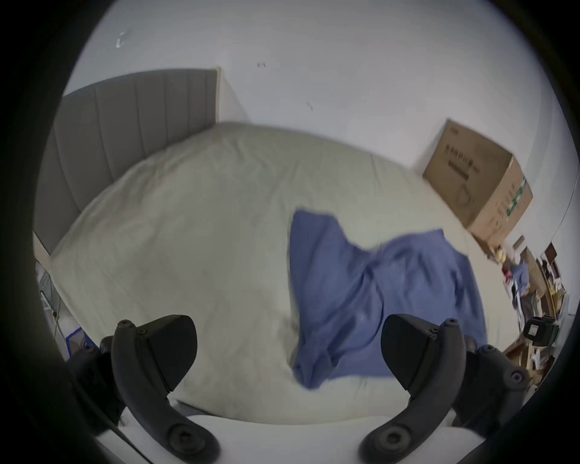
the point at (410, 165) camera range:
0.98 meters
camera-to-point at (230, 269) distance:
0.25 meters
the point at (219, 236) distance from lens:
0.29 meters
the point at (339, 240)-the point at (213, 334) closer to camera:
The point at (213, 334)
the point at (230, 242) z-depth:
0.29 meters
